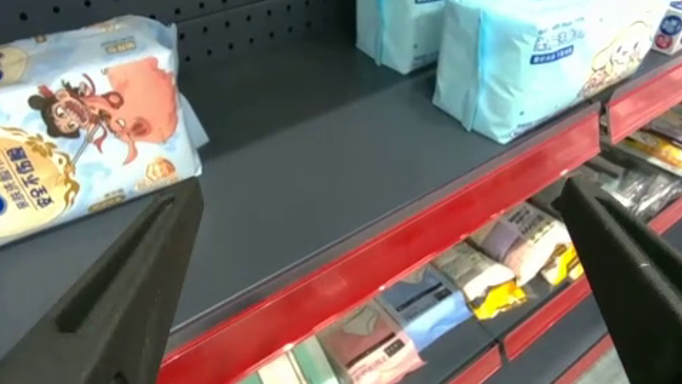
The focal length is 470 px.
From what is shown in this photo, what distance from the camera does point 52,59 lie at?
0.973 ft

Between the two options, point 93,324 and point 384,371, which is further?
point 384,371

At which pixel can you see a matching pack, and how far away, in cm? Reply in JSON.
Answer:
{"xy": [29, 133], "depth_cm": 28.9}

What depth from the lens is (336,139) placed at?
409 mm

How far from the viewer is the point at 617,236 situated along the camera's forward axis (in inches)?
4.05

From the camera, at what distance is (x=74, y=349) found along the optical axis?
7.6cm

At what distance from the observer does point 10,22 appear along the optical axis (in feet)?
1.386

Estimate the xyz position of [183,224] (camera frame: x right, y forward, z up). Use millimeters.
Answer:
(-40, 118, -8)

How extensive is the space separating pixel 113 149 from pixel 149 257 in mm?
250

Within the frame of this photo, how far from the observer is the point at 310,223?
1.080 feet

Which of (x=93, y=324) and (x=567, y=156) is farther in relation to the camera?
(x=567, y=156)

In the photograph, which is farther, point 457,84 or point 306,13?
point 306,13

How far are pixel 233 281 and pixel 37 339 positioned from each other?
21.7 centimetres

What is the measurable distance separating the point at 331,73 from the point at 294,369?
0.378 m

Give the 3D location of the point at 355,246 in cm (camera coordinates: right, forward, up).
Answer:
(1.0, 31.8, -3.7)

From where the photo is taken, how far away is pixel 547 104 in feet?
1.259

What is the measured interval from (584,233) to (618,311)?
0.022 meters

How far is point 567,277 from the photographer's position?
80.1 cm
